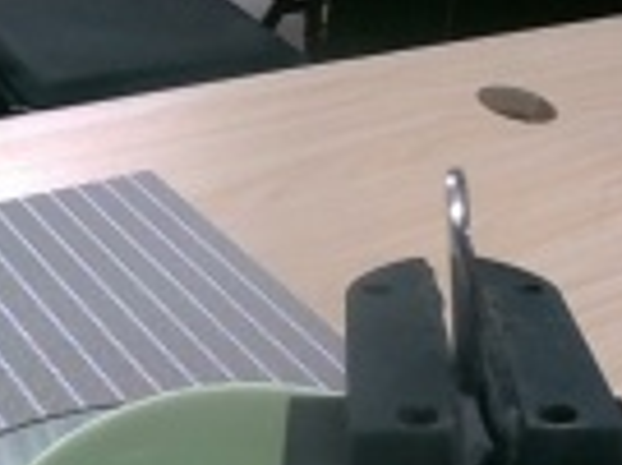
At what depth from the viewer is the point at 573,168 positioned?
536 mm

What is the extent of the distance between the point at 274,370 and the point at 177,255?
0.249ft

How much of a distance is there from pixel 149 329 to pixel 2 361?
53 millimetres

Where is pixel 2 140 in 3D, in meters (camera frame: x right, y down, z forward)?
(-0.141, -0.042, 0.464)

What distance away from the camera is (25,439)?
273 mm

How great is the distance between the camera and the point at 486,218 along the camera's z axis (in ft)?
1.564

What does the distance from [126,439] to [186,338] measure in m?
0.144

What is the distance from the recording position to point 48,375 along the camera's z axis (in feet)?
1.103

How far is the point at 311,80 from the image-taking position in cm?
57.7

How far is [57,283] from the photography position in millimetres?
381

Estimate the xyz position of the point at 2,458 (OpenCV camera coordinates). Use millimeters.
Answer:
(-82, 61, 268)

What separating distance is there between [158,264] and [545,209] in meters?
0.201

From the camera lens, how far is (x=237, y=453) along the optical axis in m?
0.237

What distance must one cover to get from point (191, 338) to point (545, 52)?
40.9 cm

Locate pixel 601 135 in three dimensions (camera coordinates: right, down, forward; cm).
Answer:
(17.0, -5.6, 58.1)

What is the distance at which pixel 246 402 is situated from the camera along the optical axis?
9.27 inches

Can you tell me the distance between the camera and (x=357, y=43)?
68.24 inches
